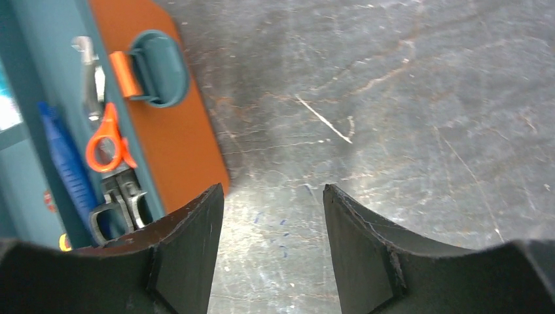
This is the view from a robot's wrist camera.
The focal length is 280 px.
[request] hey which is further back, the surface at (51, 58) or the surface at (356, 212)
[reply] The surface at (51, 58)
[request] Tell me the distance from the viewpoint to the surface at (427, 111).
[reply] Approx. 25.1 centimetres
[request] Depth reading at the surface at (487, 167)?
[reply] Approx. 24.6 centimetres
